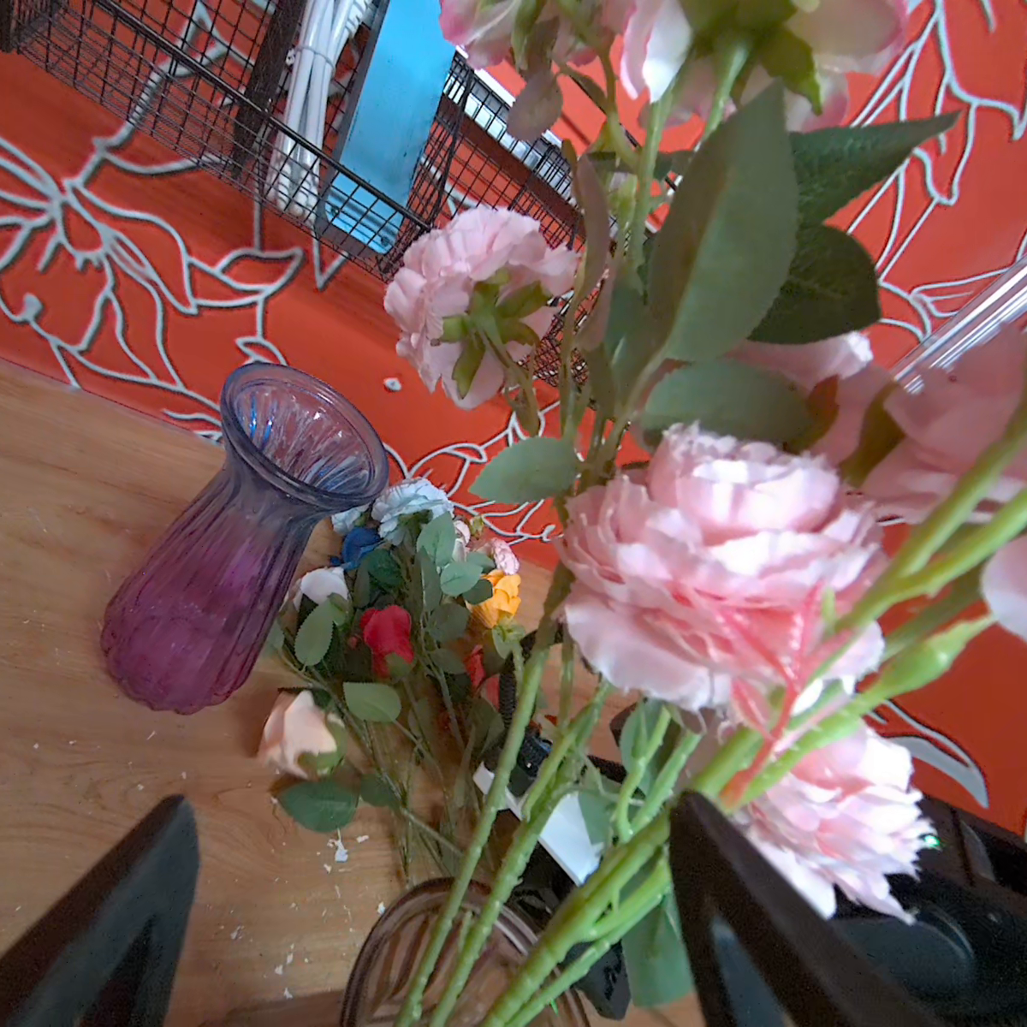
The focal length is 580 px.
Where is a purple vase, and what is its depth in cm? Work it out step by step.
Location: (196, 608)
Edges: (160, 709), (329, 388)
Apparent size = sqrt((329 - 160)**2 + (709 - 388)**2) = 363 px
Actual size ~ 22.9 cm
Distance from the camera = focal length * actual size / apparent size = 580 * 22.9 / 363 = 36.6 cm
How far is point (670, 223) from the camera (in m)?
0.14
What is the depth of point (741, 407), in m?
0.15
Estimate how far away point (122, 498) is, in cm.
49.0
